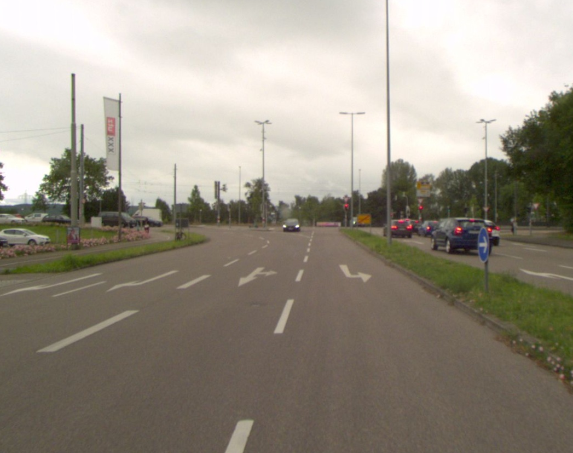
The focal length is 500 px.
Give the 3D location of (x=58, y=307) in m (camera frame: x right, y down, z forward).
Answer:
(-4.91, 1.74, 11.16)

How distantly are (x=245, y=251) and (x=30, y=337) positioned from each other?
1971 centimetres

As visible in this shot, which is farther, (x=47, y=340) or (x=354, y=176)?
(x=354, y=176)

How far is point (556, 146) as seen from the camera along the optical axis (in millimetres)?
35470

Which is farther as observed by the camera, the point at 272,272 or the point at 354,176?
the point at 354,176

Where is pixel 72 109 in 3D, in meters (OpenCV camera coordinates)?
(-11.79, -6.49, 28.42)

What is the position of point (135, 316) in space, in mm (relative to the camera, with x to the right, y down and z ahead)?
(-2798, 1677, 9561)

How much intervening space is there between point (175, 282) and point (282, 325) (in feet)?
24.5

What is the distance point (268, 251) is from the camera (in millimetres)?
27059

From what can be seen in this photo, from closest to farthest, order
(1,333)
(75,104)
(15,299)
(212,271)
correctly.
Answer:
(1,333), (15,299), (212,271), (75,104)

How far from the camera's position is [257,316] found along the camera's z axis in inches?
354

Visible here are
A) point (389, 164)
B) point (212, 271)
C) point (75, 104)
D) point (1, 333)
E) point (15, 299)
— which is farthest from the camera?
point (75, 104)

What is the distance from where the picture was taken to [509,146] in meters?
39.6

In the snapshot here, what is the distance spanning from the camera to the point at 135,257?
80.8 feet

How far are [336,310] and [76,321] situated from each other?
4716mm

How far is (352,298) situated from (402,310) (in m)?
1.66

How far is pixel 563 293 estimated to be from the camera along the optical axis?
1013cm

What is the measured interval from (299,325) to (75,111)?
2500 centimetres

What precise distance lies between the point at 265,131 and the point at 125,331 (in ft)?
200

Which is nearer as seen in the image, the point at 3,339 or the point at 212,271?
the point at 3,339

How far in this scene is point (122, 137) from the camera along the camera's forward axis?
1440 inches

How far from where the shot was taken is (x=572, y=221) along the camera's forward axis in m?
53.7

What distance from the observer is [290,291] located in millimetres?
12023
